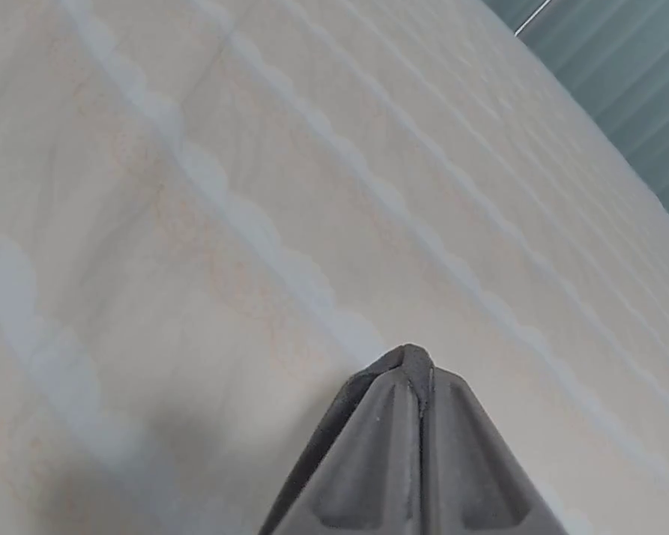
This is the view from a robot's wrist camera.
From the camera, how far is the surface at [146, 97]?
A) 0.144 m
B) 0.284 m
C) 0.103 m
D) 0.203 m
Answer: A) 0.144 m
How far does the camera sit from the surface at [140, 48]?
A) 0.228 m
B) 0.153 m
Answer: B) 0.153 m
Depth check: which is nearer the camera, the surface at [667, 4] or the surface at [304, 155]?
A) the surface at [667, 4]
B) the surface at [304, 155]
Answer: B) the surface at [304, 155]
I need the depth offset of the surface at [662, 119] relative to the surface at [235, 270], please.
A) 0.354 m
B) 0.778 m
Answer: B) 0.778 m
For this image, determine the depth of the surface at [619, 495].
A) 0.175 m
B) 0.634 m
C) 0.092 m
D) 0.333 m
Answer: A) 0.175 m
